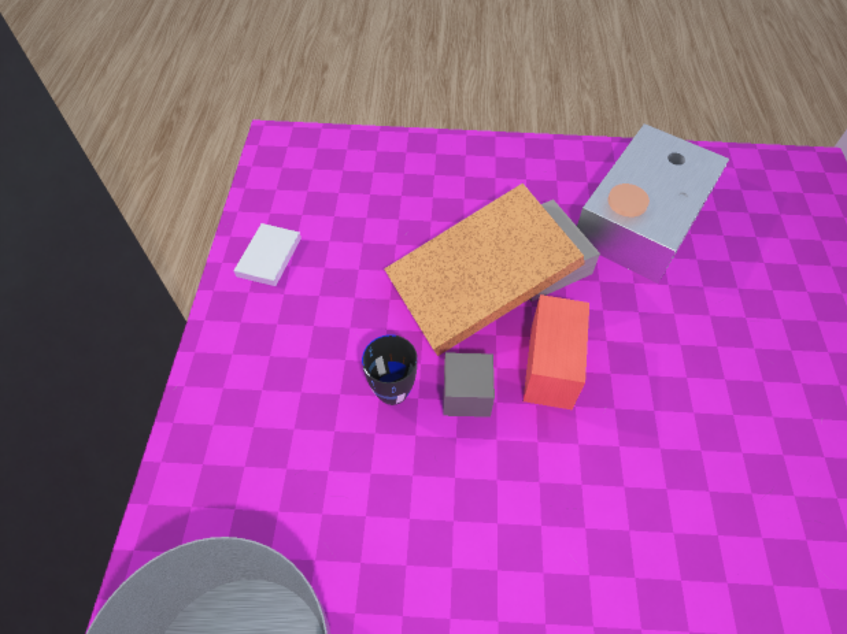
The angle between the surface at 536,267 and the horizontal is 17 degrees.
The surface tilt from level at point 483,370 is 0 degrees.
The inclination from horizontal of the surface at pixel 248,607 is 0 degrees.
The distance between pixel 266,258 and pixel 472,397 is 11.7 inches.
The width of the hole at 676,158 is 0.8 inches.
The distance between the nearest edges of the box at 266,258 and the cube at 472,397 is 8.6 inches.
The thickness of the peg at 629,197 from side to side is 1.8 inches.
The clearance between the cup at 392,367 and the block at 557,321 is 4.2 inches.
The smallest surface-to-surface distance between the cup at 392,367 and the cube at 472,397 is 1.1 inches.
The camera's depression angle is 57 degrees.
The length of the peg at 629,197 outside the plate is 0.3 inches.
